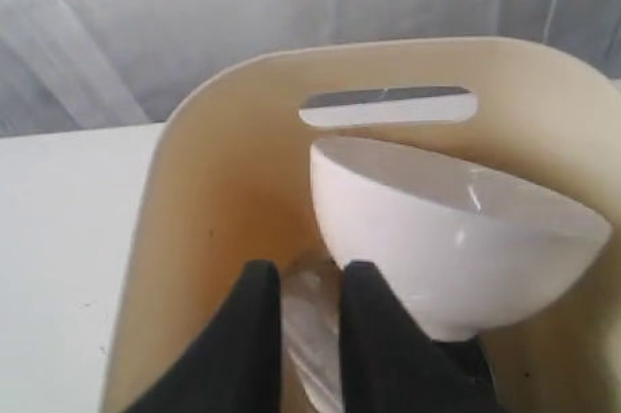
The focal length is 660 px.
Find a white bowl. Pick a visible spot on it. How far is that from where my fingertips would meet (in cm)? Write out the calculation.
Where the fingertips would meet: pixel (309, 309), depth ≈ 12.0 cm
White bowl: pixel (478, 246), depth ≈ 21.8 cm
Forward = object depth - fingertip depth = 21.8 - 12.0 = 9.8 cm
Right of the fingertips ≈ 5.7 cm
Down from the fingertips ≈ 0.6 cm
Straight-line distance = √(forward² + right² + down²) = √(9.8² + 5.7² + 0.6²) = 11.4 cm
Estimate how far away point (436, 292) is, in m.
0.234
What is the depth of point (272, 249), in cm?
34.2
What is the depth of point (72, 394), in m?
0.357
